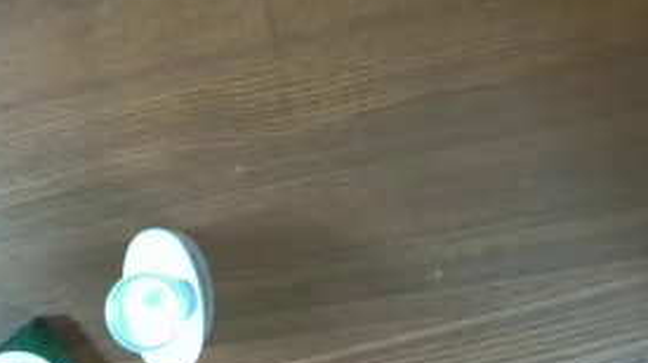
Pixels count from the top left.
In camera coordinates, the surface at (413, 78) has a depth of 425 mm.
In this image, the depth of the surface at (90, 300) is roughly 403 mm.
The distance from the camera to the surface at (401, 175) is 420 mm.
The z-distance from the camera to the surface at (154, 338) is 278 mm.
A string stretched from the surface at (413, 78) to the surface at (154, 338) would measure 216 mm.
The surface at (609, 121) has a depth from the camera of 431 mm.
